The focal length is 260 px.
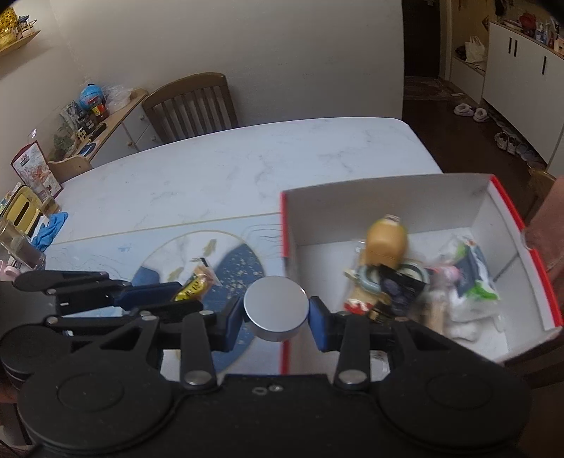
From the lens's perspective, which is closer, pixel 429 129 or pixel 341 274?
pixel 341 274

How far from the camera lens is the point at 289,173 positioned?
48.1 cm

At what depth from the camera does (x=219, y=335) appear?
0.314 ft

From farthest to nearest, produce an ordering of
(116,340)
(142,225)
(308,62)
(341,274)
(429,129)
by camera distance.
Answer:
(429,129)
(308,62)
(142,225)
(341,274)
(116,340)

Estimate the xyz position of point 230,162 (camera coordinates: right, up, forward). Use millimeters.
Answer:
(-99, 167, 540)

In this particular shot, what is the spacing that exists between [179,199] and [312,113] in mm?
1009

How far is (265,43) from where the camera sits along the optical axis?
3.094 ft

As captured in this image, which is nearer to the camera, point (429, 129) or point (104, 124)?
point (104, 124)

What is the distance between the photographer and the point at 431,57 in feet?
6.626

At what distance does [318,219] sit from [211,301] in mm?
184

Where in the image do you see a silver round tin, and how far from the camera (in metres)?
(275, 308), 0.134 metres

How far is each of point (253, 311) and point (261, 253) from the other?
25.6 cm

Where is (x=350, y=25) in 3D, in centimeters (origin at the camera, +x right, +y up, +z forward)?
(32.9, 96.5, 85.0)

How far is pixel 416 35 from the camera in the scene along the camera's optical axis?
183.9 centimetres

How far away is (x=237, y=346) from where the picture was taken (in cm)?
30.9

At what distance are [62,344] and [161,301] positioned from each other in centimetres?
9.5

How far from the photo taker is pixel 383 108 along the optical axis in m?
1.192

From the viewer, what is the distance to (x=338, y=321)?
103mm
